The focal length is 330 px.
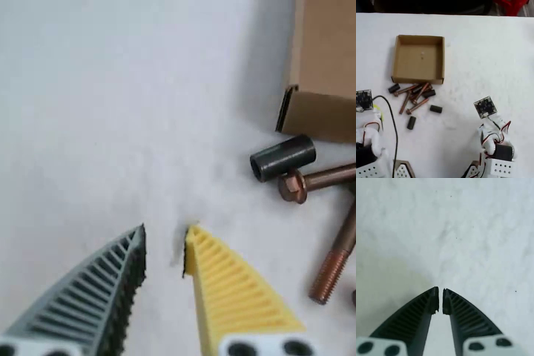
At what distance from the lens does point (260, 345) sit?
0.250 feet

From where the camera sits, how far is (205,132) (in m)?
0.237

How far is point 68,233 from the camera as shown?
218 mm

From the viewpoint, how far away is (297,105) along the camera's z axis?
20.1cm

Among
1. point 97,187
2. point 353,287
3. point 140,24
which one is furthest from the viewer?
point 140,24

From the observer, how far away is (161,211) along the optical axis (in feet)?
0.702

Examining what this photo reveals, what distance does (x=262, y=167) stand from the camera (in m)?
0.202

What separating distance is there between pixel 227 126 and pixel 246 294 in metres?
0.158

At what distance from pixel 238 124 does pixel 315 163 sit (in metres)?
0.057

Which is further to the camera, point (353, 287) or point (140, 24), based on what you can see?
point (140, 24)

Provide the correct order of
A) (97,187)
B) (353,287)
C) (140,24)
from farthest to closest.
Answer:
(140,24) → (97,187) → (353,287)

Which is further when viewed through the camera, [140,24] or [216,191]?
[140,24]

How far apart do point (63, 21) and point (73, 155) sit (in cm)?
16.7

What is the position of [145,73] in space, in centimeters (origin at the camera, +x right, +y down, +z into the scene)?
(-2.7, -8.7, 27.6)

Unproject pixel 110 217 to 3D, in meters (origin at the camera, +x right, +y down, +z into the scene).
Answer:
(-0.044, 0.026, 0.218)

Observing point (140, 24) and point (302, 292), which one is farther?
point (140, 24)

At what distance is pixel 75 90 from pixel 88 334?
0.786 feet

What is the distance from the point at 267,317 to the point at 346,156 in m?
0.154

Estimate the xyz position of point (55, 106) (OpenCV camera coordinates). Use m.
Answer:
(-0.102, -0.060, 0.277)

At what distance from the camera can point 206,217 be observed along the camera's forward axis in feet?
0.678

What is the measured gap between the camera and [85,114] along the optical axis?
0.874 feet

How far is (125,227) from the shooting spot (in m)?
0.213

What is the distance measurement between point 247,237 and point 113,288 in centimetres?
11.7
